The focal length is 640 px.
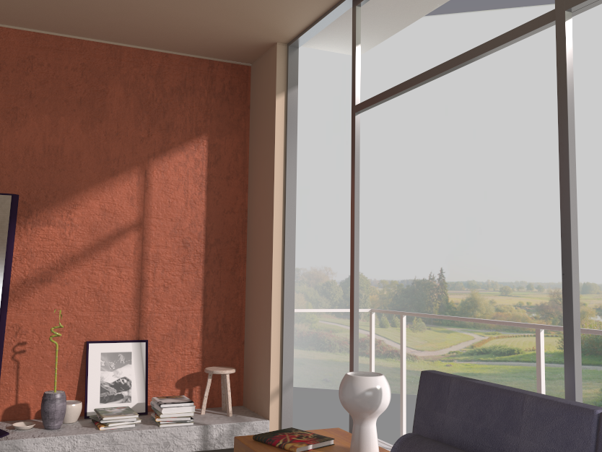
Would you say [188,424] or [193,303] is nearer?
[188,424]

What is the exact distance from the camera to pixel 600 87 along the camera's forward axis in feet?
66.7

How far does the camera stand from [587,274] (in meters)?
20.0

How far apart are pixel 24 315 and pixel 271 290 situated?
180 centimetres

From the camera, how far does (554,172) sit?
20.4 m

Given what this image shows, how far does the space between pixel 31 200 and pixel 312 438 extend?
2941mm

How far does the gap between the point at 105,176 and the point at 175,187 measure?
556mm

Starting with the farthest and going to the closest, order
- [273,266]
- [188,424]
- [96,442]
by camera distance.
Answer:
1. [273,266]
2. [188,424]
3. [96,442]

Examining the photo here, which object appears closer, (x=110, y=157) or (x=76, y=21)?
(x=76, y=21)

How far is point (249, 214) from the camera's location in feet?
17.6

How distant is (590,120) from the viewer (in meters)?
20.3

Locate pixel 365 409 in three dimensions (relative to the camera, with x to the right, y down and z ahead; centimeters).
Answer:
(27, 76, 269)

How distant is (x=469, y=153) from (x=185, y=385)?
17.7 m

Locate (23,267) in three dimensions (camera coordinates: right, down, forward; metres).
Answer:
(-2.03, 0.30, 4.64)

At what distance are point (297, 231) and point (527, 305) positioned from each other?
786 cm

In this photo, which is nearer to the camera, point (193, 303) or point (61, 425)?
point (61, 425)

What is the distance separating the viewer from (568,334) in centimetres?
244

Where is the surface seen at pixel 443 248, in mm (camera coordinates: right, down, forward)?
(4666, 719, 21103)

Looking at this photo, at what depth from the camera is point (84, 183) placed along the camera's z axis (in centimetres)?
486

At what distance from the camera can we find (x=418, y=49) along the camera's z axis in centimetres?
2188

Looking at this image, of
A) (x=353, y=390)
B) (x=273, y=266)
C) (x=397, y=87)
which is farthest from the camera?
(x=273, y=266)

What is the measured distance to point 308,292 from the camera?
22.1 m

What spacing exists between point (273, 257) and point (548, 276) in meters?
17.4
